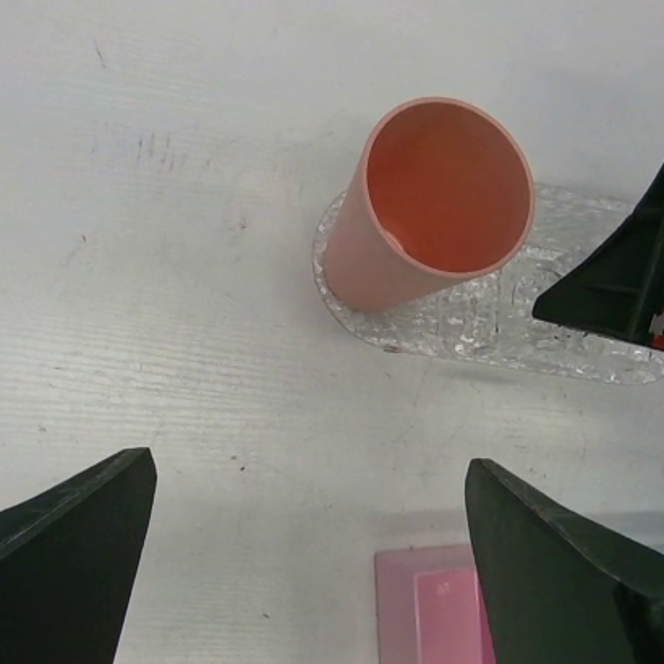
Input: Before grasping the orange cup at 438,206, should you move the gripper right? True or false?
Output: true
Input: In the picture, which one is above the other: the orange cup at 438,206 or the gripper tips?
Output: the orange cup at 438,206
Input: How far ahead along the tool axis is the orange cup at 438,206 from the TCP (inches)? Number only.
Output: 9
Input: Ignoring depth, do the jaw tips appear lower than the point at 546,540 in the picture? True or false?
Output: false
